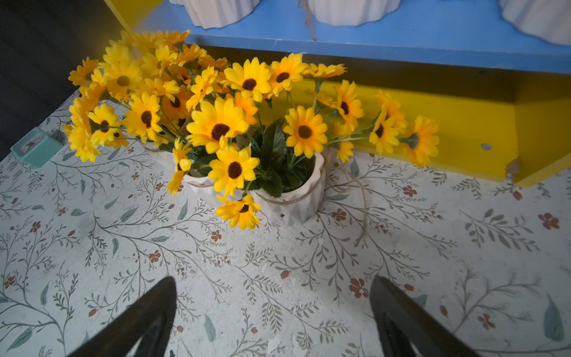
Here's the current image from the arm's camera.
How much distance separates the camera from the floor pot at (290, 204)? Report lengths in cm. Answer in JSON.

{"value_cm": 20}

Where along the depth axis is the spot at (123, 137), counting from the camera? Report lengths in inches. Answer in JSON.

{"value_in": 9}

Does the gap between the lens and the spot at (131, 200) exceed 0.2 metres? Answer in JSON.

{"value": true}

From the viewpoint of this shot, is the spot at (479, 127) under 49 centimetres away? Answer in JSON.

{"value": true}

